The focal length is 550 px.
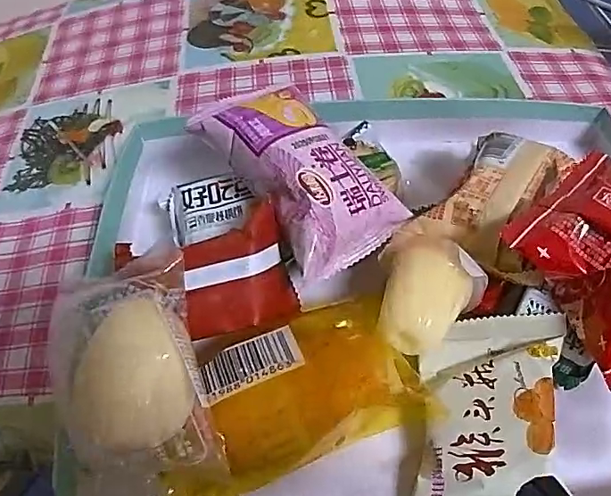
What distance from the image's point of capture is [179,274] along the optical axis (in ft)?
0.729

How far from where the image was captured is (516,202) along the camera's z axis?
221mm

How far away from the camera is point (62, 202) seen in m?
0.320

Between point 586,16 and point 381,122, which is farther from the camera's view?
point 586,16

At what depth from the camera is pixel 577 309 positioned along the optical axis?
8.16 inches

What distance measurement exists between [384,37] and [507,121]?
140 mm

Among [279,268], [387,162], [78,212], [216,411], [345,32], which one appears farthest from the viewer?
[345,32]

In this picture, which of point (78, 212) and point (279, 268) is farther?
point (78, 212)

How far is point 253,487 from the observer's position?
0.624 ft

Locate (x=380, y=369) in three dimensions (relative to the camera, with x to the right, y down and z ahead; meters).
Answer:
(0.028, 0.045, 0.202)

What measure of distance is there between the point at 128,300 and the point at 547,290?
6.90 inches

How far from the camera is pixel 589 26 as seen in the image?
0.421m

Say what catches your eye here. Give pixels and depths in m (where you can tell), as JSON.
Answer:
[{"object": "purple packet", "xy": [316, 175], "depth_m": 0.226}, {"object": "clear-wrapped pale bun", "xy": [128, 376]}, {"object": "red packet", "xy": [601, 260], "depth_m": 0.186}, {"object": "yellow bag", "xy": [316, 393], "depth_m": 0.193}]

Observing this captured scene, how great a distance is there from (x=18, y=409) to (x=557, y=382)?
25.8cm

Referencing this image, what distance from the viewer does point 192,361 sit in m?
0.186

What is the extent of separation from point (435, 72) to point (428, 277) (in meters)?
0.213

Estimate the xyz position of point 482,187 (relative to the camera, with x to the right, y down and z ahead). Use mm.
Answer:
(76, -27, 229)

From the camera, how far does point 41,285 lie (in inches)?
11.13
